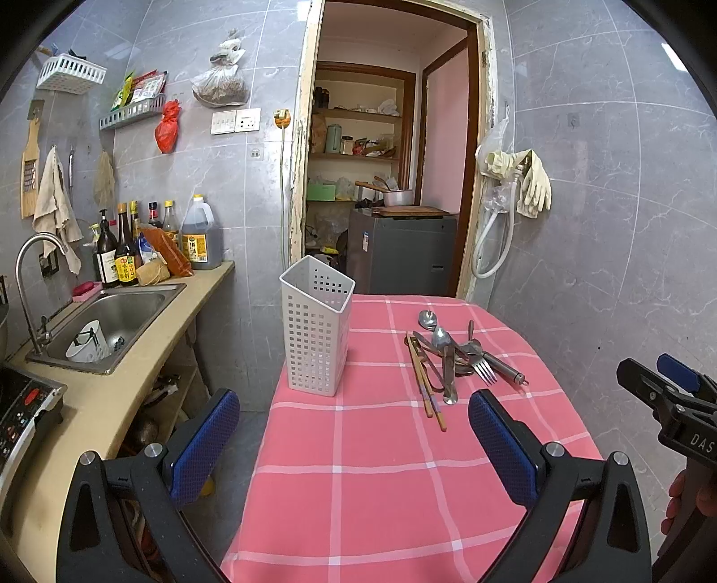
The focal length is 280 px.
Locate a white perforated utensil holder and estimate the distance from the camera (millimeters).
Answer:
(316, 325), 330 millimeters

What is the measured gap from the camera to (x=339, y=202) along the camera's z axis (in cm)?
206.7

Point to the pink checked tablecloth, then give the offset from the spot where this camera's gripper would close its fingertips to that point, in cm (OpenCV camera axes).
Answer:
(381, 485), offset (2.8, 14.2, 11.3)

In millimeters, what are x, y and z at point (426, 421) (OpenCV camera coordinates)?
(94, 143, 333)

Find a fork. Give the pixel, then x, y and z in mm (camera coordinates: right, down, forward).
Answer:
(484, 370), at (219, 98, 424)

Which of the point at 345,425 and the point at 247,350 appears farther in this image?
the point at 247,350

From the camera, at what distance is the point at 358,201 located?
2022 millimetres

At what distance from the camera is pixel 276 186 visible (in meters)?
0.833

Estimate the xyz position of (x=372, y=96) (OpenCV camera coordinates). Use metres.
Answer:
(0.144, -1.789, 1.773)

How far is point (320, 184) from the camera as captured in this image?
188.9cm

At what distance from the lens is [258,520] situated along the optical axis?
0.637ft

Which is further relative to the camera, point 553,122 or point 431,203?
point 431,203

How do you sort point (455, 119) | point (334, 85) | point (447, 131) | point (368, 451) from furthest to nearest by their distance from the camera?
1. point (334, 85)
2. point (447, 131)
3. point (455, 119)
4. point (368, 451)

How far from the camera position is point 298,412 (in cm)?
34.3

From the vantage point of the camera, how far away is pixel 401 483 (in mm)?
245

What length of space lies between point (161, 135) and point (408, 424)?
1.036 m

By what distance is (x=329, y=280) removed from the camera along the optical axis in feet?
1.376

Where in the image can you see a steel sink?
(108, 323)

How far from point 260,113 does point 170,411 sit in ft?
3.325

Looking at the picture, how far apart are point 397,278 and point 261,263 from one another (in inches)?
29.76

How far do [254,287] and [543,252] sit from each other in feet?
3.468
